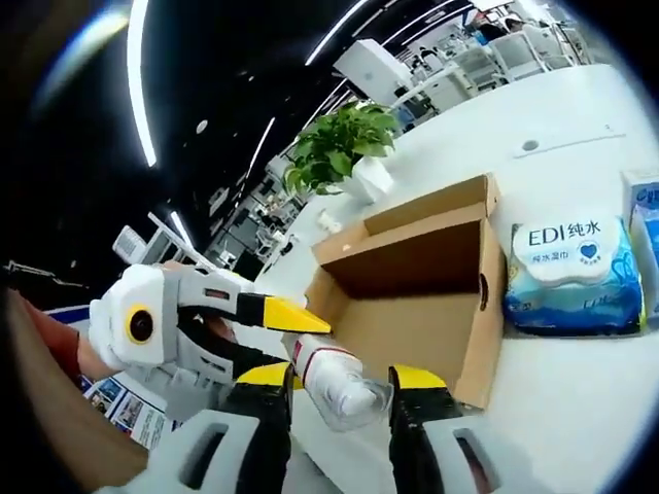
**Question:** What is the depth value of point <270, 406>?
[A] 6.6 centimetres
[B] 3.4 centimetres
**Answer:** [A]

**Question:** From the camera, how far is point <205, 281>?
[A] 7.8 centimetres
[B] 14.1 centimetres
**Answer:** [B]

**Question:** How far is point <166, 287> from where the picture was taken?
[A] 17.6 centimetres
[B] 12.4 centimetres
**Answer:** [B]

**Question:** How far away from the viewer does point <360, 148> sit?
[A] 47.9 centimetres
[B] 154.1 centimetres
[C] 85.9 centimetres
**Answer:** [A]

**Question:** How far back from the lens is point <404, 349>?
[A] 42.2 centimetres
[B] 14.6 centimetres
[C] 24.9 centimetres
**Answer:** [C]

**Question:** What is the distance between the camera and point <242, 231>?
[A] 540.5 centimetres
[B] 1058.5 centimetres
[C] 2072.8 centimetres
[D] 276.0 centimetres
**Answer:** [A]

